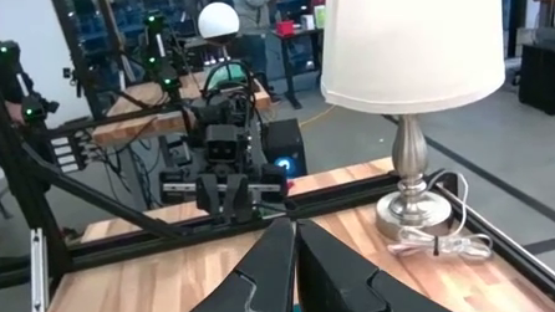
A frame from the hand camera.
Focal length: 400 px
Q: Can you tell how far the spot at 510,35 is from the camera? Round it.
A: Its depth is about 4.1m.
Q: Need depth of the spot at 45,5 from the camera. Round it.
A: About 3.0m.
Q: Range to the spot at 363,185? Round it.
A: 0.9m from the camera.
